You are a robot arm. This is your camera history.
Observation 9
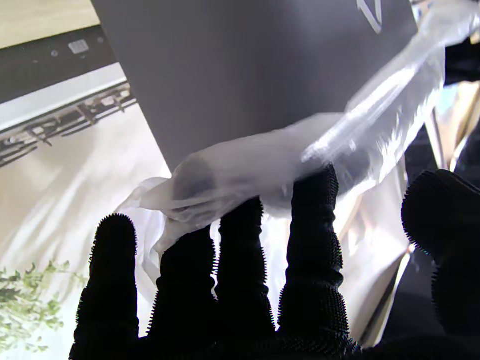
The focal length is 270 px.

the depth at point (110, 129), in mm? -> 465 mm
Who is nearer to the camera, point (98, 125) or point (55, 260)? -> point (55, 260)
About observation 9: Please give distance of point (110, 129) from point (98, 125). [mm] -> 20 mm
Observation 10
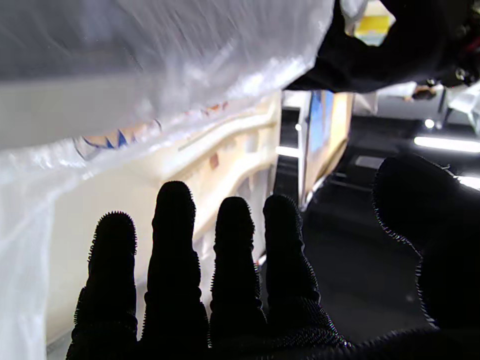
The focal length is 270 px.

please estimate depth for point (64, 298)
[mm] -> 488 mm
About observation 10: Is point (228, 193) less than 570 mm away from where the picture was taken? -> no
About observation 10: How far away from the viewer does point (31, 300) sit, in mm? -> 442 mm
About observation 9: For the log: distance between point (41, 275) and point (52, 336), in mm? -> 85 mm
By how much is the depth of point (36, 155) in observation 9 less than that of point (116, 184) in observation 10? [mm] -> 123 mm
